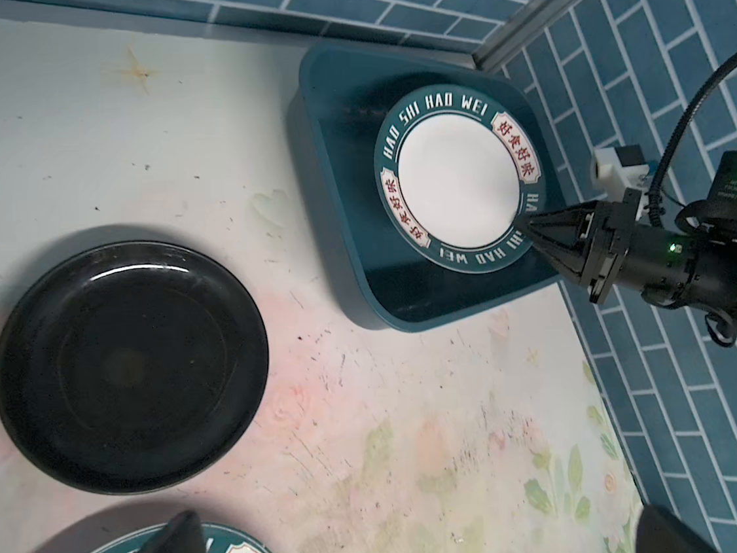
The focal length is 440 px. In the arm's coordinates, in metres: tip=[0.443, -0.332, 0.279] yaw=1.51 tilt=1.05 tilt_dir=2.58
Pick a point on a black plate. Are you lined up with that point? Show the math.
Black plate: at (131, 355)
Going straight down, the gripper lands at: (162, 482)
Offset right in the picture ~ -0.031 m
Offset up in the picture ~ 0.071 m
Picture right, in the arm's axes = (cos(yaw), sin(yaw)) = (cos(1.51), sin(1.51)) = (0.061, 0.998)
Picture up, in the arm's axes = (-sin(yaw), cos(yaw)) = (-0.998, 0.061)
Move = offset right * picture right + offset up * picture up = -0.031 * (0.061, 0.998) + 0.071 * (-0.998, 0.061) = (-0.073, -0.027) m
Target = tip + move = (0.443, -0.332) + (-0.073, -0.027) = (0.370, -0.359) m
Length of the move = sqrt((-0.073)**2 + (-0.027)**2) = 0.078 m
Lined up (within 0.02 m)? 0.078 >= 0.02, so no
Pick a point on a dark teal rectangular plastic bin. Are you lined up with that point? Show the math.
Dark teal rectangular plastic bin: at (393, 290)
Going straight down, the gripper lands at: (162, 482)
Offset right in the picture ~ 0.177 m
Offset up in the picture ~ 0.158 m
Picture right, in the arm's axes = (cos(yaw), sin(yaw)) = (cos(1.51), sin(1.51)) = (0.061, 0.998)
Picture up, in the arm's axes = (-sin(yaw), cos(yaw)) = (-0.998, 0.061)
Move = offset right * picture right + offset up * picture up = 0.177 * (0.061, 0.998) + 0.158 * (-0.998, 0.061) = (-0.147, 0.186) m
Target = tip + move = (0.443, -0.332) + (-0.147, 0.186) = (0.296, -0.146) m
Length of the move = sqrt((-0.147)**2 + 0.186**2) = 0.237 m
Lined up (within 0.02 m)? 0.237 >= 0.02, so no
